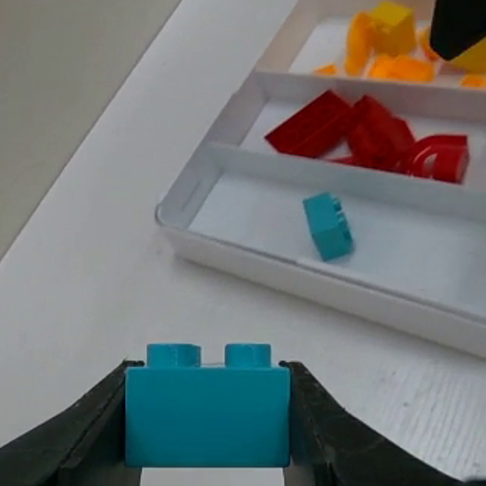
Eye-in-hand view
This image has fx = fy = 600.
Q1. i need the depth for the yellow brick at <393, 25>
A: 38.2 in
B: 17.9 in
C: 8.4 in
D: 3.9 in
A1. B

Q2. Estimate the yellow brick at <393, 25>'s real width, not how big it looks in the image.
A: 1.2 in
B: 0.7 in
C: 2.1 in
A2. A

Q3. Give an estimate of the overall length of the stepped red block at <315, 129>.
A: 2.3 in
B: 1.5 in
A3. A

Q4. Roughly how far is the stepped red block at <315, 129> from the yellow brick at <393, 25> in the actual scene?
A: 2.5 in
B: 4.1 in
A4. B

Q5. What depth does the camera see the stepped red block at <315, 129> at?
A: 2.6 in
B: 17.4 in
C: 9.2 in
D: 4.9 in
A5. B

